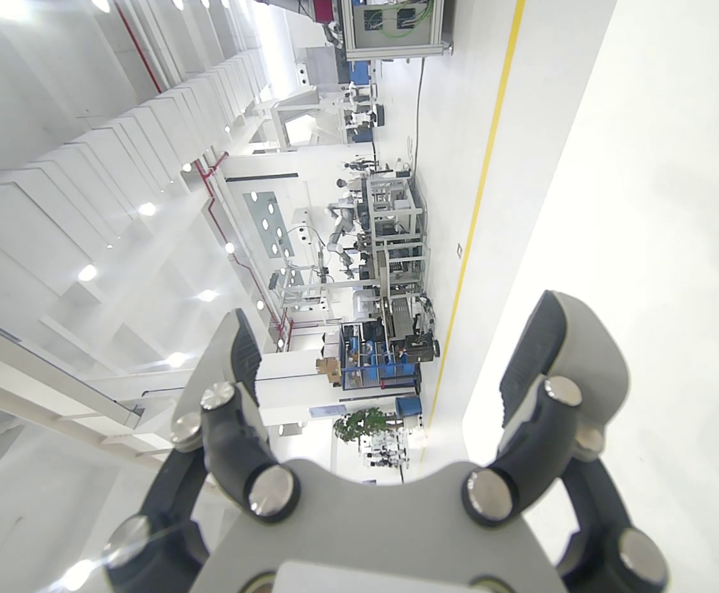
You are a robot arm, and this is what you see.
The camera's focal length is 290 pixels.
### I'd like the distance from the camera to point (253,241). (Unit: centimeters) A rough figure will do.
~764 centimeters

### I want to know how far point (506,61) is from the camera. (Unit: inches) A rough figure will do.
~62 inches

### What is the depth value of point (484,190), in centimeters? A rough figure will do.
~204 centimeters

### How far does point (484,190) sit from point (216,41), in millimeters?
~6734 millimeters

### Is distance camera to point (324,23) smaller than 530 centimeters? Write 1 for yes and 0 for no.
1

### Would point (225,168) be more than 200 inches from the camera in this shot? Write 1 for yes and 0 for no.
1

